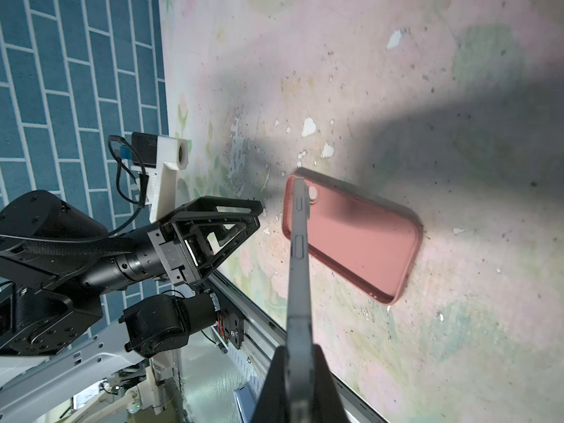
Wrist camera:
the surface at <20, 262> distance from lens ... 0.196 m
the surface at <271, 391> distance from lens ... 0.069 m
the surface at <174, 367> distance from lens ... 0.897 m
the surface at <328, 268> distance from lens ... 0.252 m
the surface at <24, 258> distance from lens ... 0.192 m
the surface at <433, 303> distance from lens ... 0.172 m
